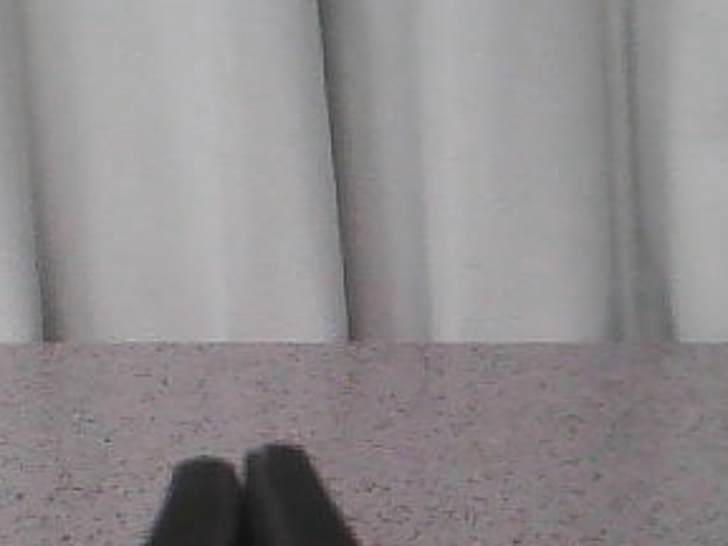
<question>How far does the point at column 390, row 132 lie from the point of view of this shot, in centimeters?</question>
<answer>63.8 cm.</answer>
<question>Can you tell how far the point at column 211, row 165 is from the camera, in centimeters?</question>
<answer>63.6 cm.</answer>
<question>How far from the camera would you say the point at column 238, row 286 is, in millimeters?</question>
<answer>653 mm.</answer>
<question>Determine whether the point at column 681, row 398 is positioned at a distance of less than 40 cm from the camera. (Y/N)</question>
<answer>N.</answer>
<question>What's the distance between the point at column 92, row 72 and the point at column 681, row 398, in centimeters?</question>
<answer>33.4 cm.</answer>
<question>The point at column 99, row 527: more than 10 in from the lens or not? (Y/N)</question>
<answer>Y.</answer>
